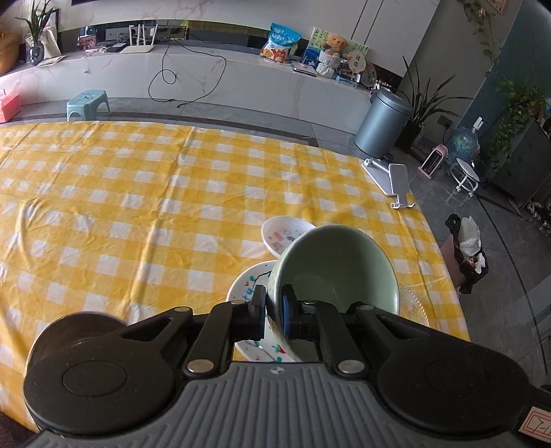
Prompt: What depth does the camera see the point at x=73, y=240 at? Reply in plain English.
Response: Approximately 10.7 inches.

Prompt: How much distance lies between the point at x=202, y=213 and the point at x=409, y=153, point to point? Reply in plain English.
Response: Close to 72.0 inches.

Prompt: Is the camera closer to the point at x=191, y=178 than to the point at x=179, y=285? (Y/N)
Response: N

